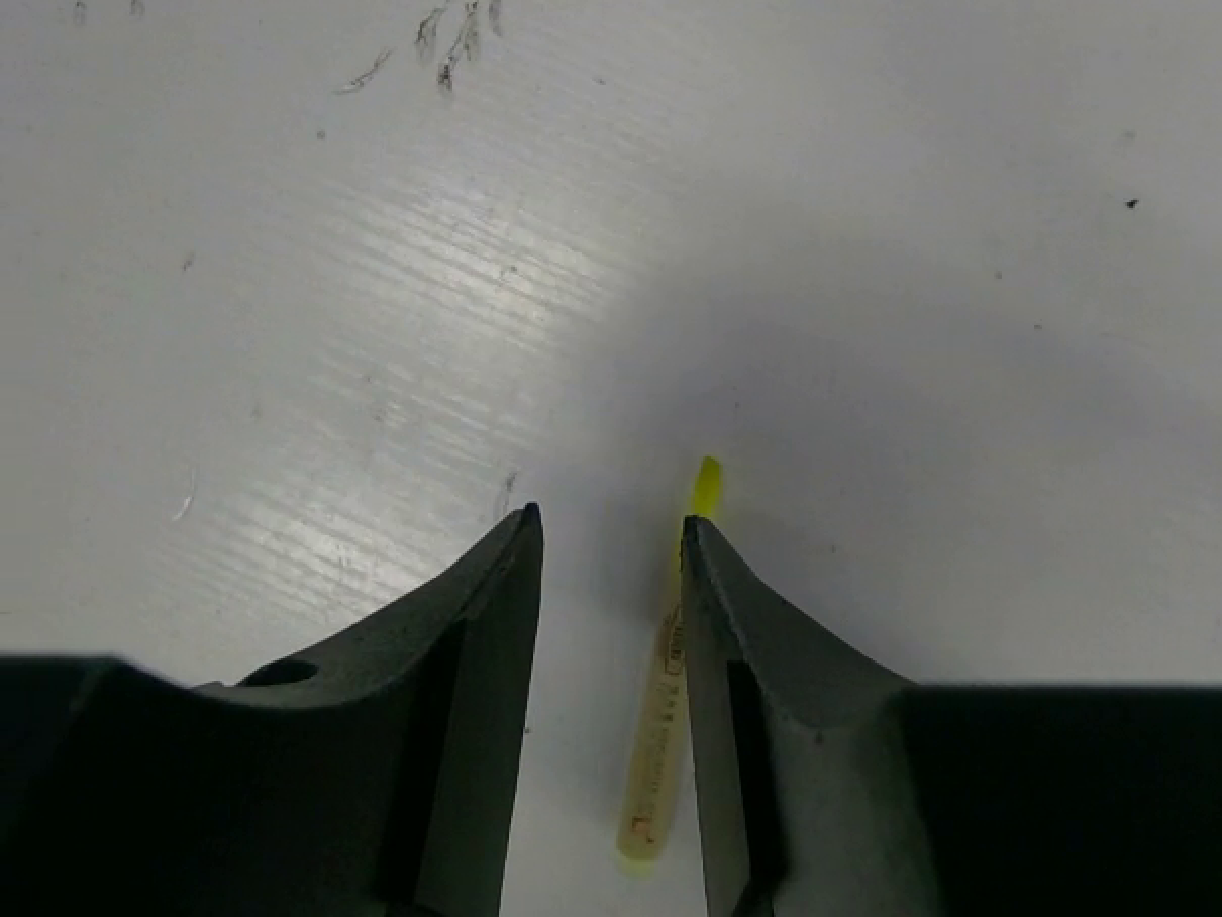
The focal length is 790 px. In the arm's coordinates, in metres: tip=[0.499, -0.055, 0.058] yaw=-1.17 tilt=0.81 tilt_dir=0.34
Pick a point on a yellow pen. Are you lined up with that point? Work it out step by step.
Yellow pen: at (661, 726)
Spot straight below the gripper: (609, 497)
Gap right in the image: about 0.013 m
Gap up in the image: about -0.058 m
Image right, in the arm's axes = (cos(yaw), sin(yaw)) = (cos(-1.17), sin(-1.17)) = (0.390, -0.921)
Image up, in the arm's axes = (-sin(yaw), cos(yaw)) = (0.921, 0.390)
Move = gap right * image right + gap up * image up = 0.013 * (0.390, -0.921) + (-0.058) * (0.921, 0.390) = (-0.048, -0.035) m
New position = tip + move = (0.499, -0.055) + (-0.048, -0.035) = (0.451, -0.090) m
Distance to move = sqrt((-0.048)^2 + (-0.035)^2) = 0.059 m
Lined up (within 0.02 m)? 0.059 >= 0.02, so no
